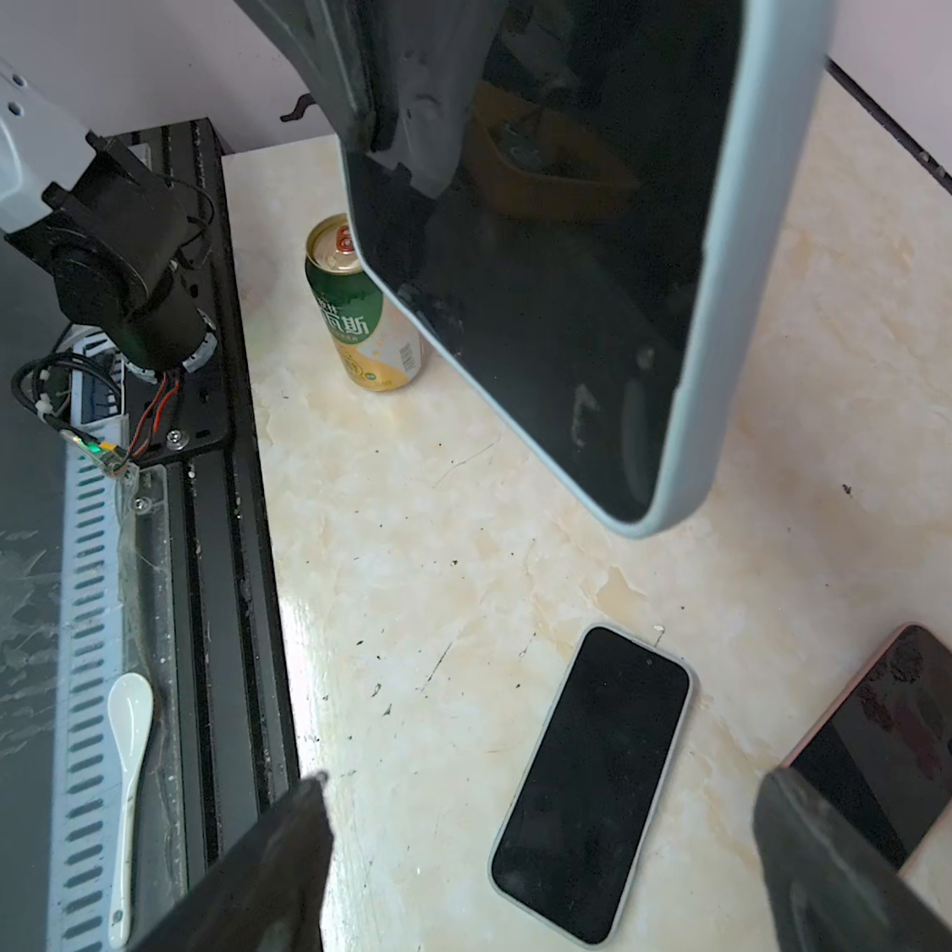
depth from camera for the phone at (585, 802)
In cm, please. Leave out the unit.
32.1
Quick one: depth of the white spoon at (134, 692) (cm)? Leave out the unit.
33.6
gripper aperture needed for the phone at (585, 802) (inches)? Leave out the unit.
2.9
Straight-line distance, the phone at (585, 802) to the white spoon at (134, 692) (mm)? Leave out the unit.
270
